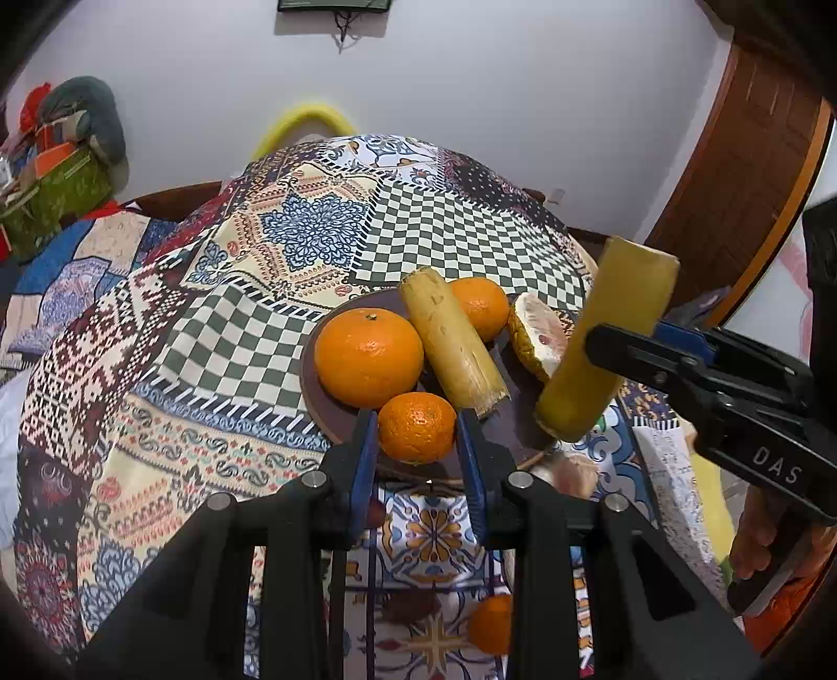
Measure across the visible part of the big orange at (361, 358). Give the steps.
True span ~ 6.3 cm
Edges: (321, 383), (413, 328)
Apparent span = sqrt((413 - 321)**2 + (383 - 328)**2) = 107 px
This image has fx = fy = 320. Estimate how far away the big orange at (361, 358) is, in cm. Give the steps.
Depth = focal length * true span / apparent span = 320 * 6.3 / 107 = 18.8 cm
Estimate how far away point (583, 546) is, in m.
0.062
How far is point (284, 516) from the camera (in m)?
0.061
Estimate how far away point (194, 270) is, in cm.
25.0
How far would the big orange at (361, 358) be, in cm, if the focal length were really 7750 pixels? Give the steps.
Depth = focal length * true span / apparent span = 7750 * 6.3 / 107 = 456.3 cm
